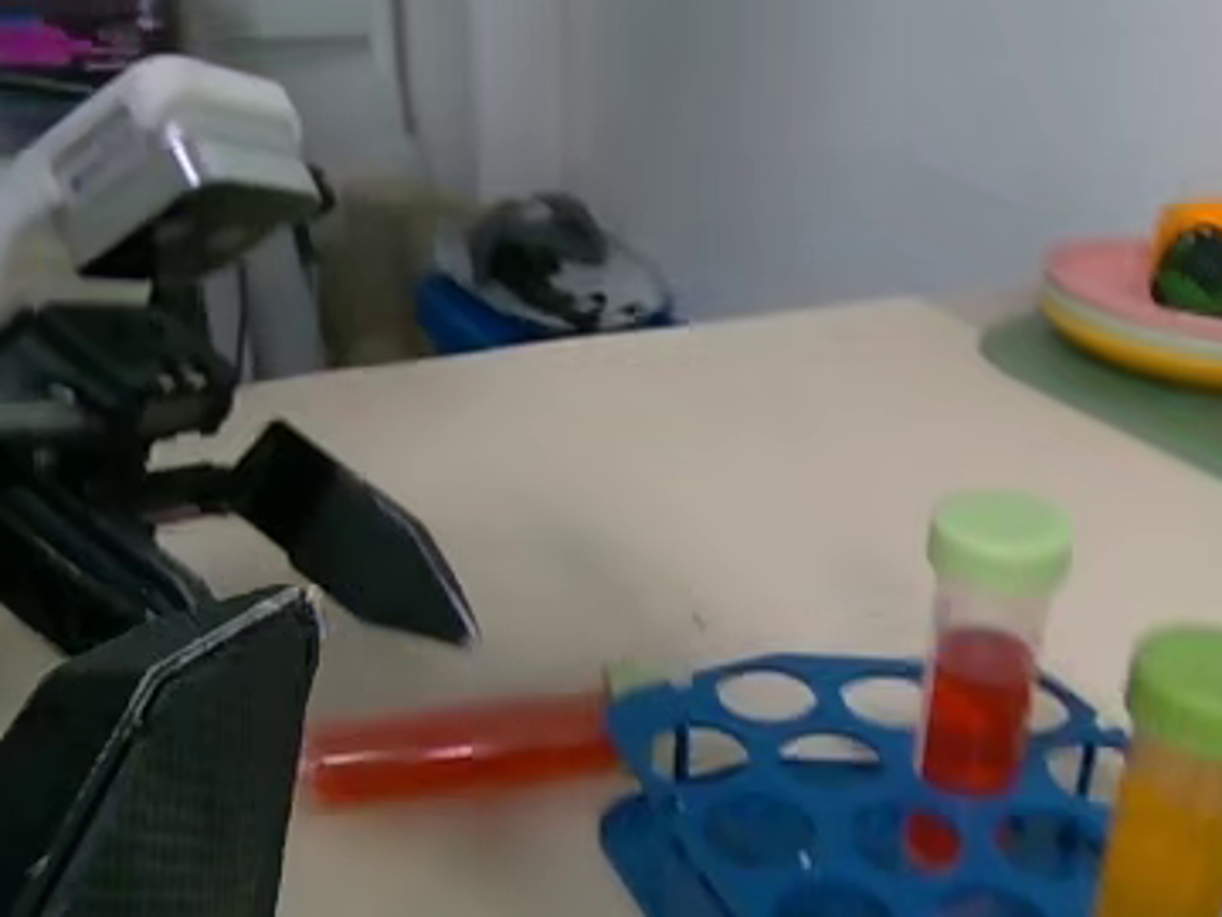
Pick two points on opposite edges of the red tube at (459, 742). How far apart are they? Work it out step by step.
Physical size ≈ 2.7 cm
Opposite edges: (455, 708), (467, 795)
Size in pixels = √((467 - 455)² + (795 - 708)²) = 88 px
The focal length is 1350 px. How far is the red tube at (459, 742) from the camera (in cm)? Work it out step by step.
Distance = focal length · physical size / size in pixels = 1350 · 2.7 / 88 = 41.4 cm
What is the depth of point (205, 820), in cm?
7.8
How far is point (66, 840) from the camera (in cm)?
6.4
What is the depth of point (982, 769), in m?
0.34
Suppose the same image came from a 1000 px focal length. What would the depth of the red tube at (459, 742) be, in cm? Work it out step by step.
Distance = focal length · physical size / size in pixels = 1000 · 2.7 / 88 = 30.7 cm
